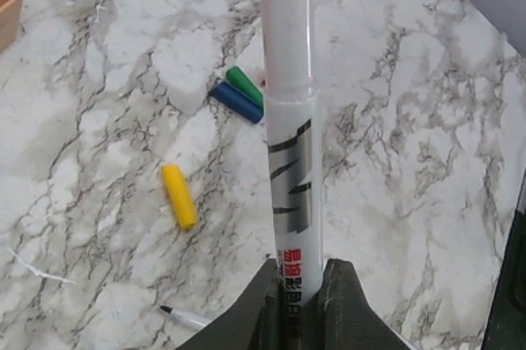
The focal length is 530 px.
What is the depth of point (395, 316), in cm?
41.2
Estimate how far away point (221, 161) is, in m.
0.374
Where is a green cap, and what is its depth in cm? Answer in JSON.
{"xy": [235, 75], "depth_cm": 39.8}
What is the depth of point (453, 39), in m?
0.614
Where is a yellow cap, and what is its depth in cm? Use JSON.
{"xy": [175, 183], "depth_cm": 33.8}
